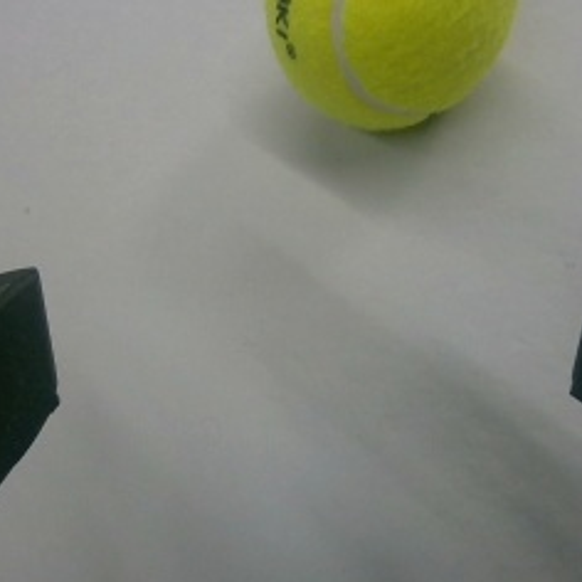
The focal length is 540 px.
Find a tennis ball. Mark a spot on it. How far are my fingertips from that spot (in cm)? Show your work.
Where the fingertips would meet: pixel (317, 336), depth ≈ 11.2 cm
Tennis ball: pixel (385, 60), depth ≈ 12.6 cm
Forward = object depth - fingertip depth = 12.6 - 11.2 = 1.4 cm
Right of the fingertips ≈ 1.7 cm
Down from the fingertips ≈ -6.4 cm
Straight-line distance = √(forward² + right² + down²) = √(1.4² + 1.7² + (-6.4)²) = 6.8 cm
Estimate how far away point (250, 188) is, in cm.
16.8
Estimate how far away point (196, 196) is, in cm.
17.3
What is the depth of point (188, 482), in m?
0.136
